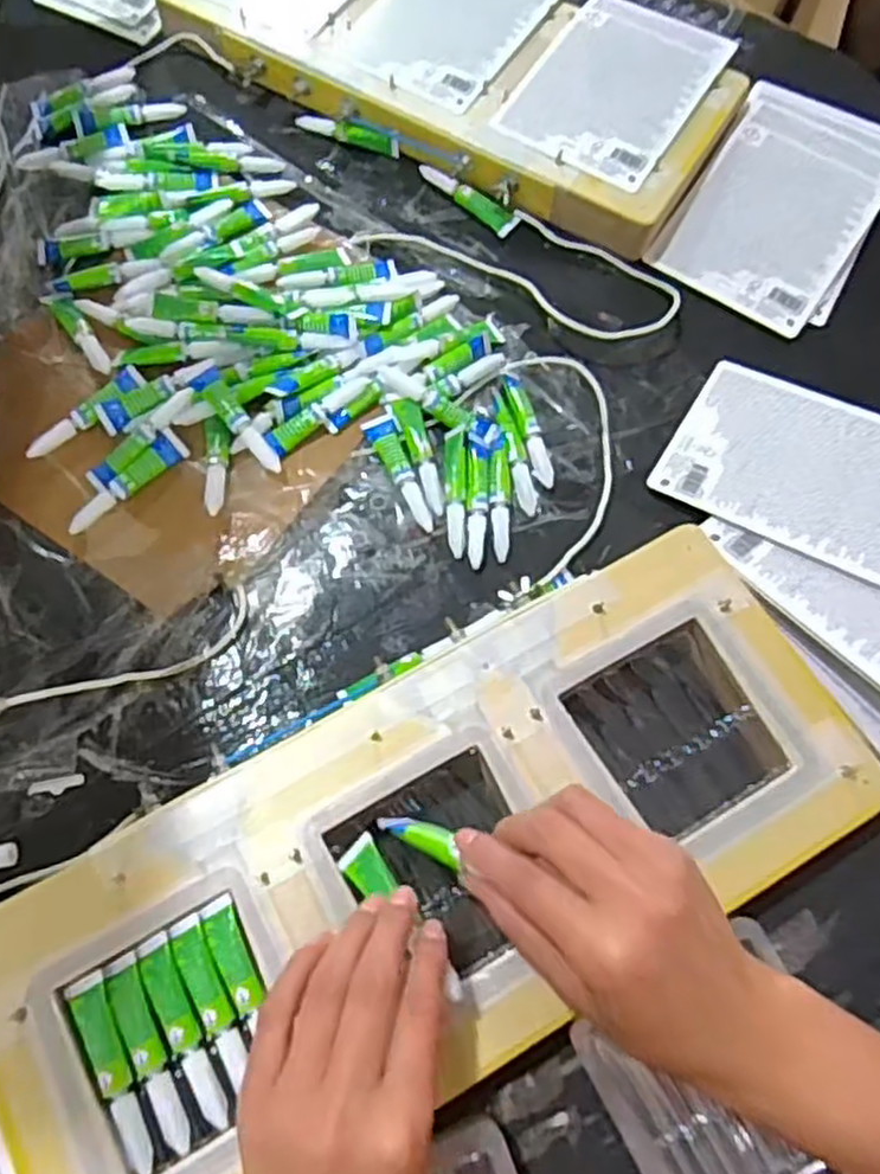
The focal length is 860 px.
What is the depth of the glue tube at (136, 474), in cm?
51.4
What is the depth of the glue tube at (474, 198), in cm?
61.2
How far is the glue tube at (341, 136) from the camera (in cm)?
63.7
